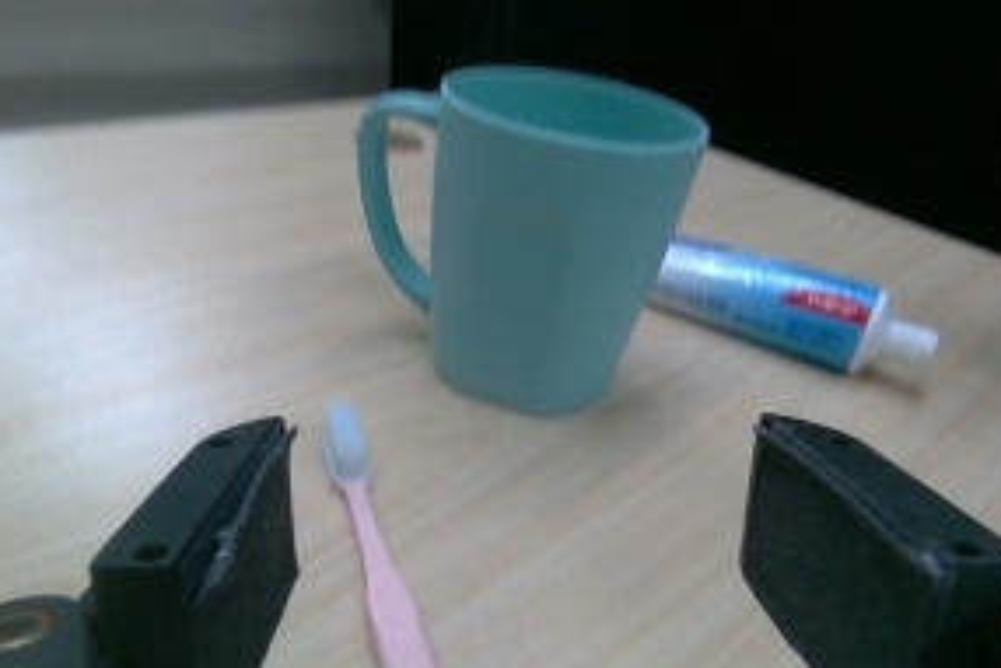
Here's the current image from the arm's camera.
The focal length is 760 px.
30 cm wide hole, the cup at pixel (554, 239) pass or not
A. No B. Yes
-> B. Yes
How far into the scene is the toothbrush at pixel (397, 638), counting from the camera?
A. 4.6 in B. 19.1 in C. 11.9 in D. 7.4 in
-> D. 7.4 in
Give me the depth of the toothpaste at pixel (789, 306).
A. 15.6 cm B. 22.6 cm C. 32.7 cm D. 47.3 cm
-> C. 32.7 cm
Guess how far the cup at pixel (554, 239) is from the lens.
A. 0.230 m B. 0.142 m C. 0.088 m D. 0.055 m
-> A. 0.230 m
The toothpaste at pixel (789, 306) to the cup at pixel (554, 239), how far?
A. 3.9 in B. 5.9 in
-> B. 5.9 in
